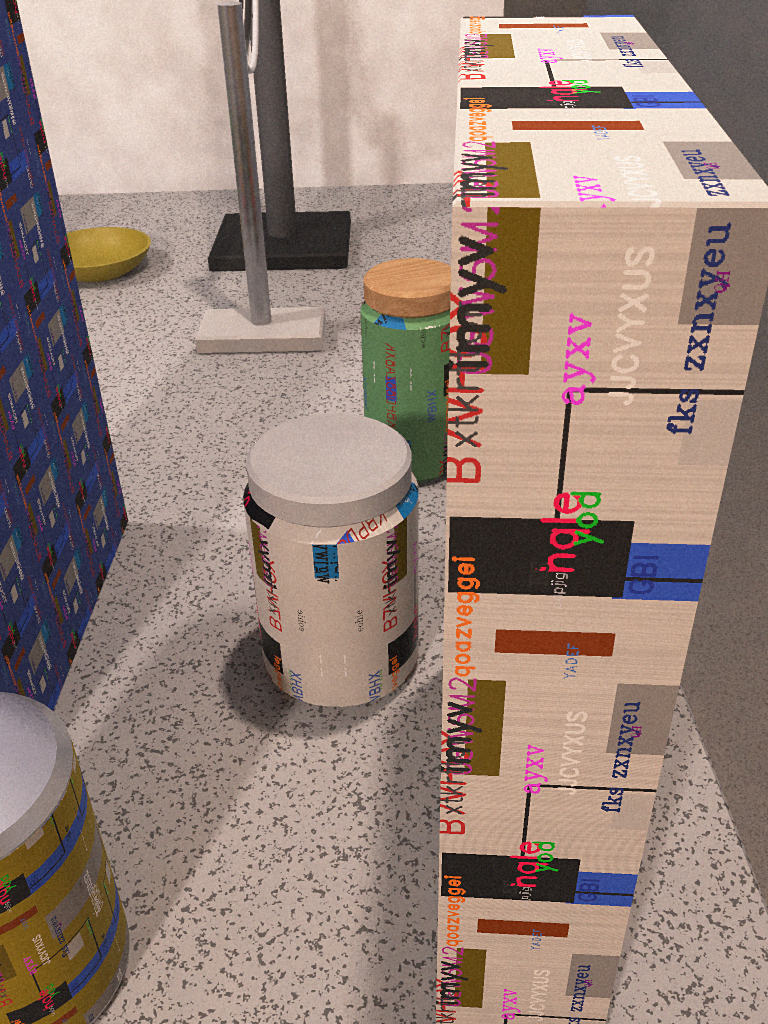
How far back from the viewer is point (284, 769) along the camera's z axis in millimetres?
431

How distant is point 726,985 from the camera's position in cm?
34.8

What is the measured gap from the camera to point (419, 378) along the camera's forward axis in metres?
0.563

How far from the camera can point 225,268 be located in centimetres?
89.9

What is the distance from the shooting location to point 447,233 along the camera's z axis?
0.970 metres

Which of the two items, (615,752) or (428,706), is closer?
(615,752)

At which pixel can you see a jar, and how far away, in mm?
(334, 557), 401 mm

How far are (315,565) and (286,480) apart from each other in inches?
1.46

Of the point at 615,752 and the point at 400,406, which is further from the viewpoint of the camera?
the point at 400,406

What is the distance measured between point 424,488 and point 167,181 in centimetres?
65.6

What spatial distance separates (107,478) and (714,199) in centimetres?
43.6

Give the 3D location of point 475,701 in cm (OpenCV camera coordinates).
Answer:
(2.2, 4.6, 23.5)

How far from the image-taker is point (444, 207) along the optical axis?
1034 mm

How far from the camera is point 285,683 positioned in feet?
1.497

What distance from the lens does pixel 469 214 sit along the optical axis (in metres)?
0.166

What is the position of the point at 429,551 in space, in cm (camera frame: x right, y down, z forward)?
(2.6, 2.2, 55.5)

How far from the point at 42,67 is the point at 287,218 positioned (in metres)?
0.339

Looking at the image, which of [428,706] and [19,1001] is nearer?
[19,1001]
